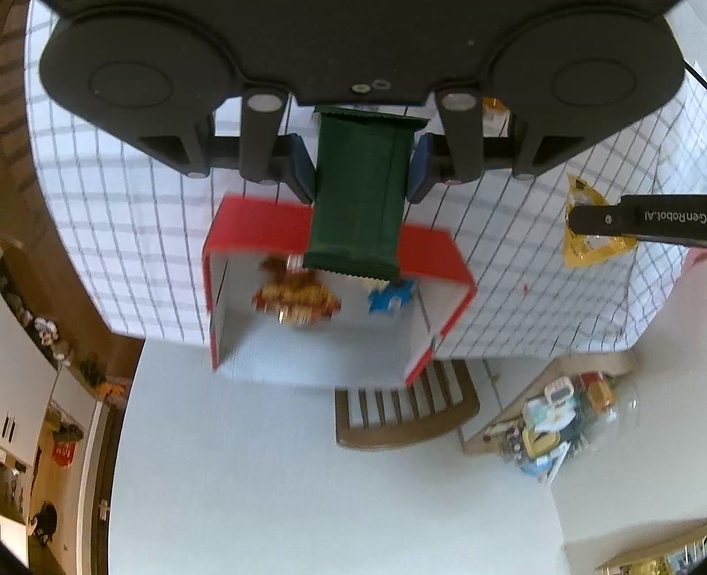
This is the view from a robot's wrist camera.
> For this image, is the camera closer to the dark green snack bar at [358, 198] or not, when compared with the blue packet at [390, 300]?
Yes
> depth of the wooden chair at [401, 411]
Around 99.9 cm.
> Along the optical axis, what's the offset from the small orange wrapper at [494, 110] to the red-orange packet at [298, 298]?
By about 9.9 cm.
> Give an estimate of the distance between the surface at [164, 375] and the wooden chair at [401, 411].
92.3 cm or so.
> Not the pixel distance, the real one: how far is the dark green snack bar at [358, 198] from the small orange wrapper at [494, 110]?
About 24.5 cm apart.
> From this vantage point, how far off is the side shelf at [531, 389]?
Around 77.3 cm.
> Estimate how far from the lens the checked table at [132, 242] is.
The checked table at [132, 242] sits about 36.7 cm away.
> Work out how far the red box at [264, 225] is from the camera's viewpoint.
I'd estimate 30.8 cm.
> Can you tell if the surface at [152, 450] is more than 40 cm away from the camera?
Yes
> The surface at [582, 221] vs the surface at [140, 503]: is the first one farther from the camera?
No
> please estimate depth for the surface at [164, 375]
Estimated at 110.5 cm.
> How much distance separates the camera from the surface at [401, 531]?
82.8 cm from the camera.
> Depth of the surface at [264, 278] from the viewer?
About 43.6 cm from the camera.
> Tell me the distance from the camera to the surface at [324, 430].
Looks like 108.3 cm.
